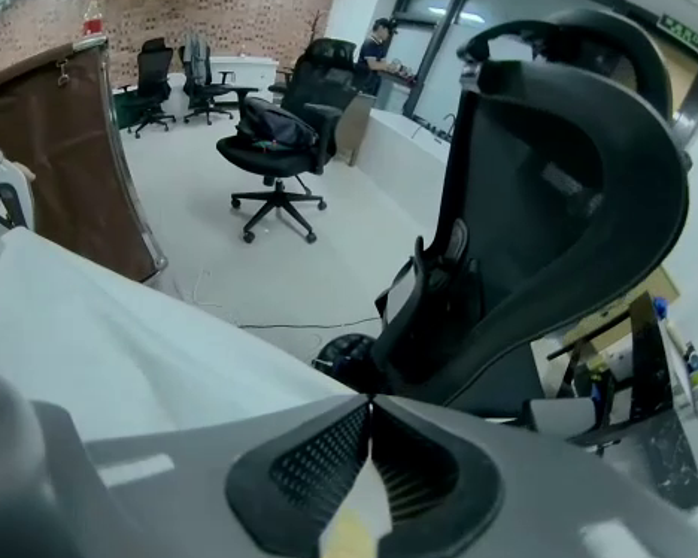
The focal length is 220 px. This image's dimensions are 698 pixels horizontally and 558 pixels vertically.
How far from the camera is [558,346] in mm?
1267

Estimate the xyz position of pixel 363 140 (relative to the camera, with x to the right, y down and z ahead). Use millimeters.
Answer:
(121, -1417, 2112)

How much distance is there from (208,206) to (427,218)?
167.6 cm

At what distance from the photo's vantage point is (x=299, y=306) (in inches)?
44.39

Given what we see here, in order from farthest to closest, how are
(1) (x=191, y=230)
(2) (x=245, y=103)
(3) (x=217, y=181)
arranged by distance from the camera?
(3) (x=217, y=181) → (1) (x=191, y=230) → (2) (x=245, y=103)

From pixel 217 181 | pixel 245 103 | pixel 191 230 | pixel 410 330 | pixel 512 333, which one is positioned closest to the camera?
pixel 512 333

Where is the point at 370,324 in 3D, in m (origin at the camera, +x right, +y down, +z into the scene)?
(0.111, 0.237, 1.152)

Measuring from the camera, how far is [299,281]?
1.229 metres

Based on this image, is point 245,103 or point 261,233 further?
point 261,233

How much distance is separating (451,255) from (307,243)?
1.070 meters

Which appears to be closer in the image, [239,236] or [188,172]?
[239,236]

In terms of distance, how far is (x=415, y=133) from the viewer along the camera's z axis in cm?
190.7

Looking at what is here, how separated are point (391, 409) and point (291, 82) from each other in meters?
1.672

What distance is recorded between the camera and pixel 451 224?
0.510 m

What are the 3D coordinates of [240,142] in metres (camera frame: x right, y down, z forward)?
(-0.570, -0.702, 1.027)

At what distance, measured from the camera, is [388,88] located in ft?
8.339

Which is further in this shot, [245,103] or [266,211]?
[266,211]

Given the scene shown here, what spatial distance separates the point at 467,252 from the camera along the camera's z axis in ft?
1.312

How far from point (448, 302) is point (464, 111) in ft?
1.332

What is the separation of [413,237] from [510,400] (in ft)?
4.670

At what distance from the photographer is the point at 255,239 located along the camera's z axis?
134.8 cm

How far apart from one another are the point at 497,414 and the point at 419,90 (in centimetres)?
315.7

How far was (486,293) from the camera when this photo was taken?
0.309 metres
